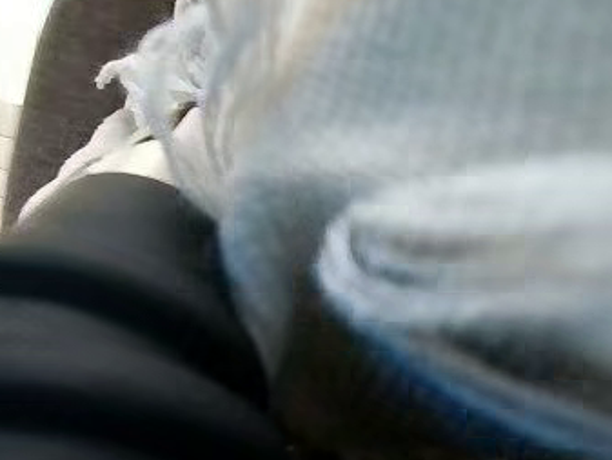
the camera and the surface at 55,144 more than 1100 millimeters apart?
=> no
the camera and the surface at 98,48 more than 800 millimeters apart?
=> no
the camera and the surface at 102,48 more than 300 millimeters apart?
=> yes
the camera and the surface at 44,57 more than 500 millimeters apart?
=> yes
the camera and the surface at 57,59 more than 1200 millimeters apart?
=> no
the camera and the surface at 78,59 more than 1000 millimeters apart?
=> no
